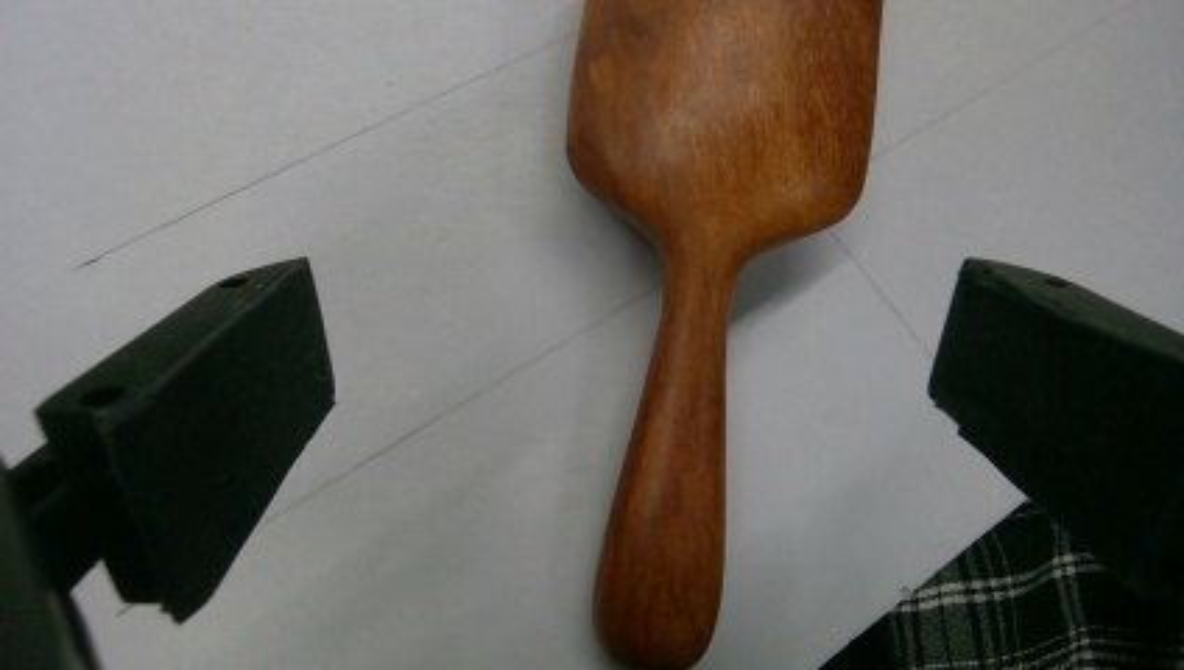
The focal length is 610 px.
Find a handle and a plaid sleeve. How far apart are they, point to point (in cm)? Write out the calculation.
Handle: pixel (660, 579), depth ~ 13.9 cm
Plaid sleeve: pixel (1020, 607), depth ~ 16.4 cm
Gap across the image ~ 10.3 cm
Depth gap = 16.4 - 13.9 = 2.5 cm
Total distance = sqrt(gap across the image**2 + depth gap**2) = sqrt(10.3**2 + 2.5**2) = 10.6 cm
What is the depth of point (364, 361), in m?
0.17
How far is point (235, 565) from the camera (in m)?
0.15
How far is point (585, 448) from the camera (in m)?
0.17
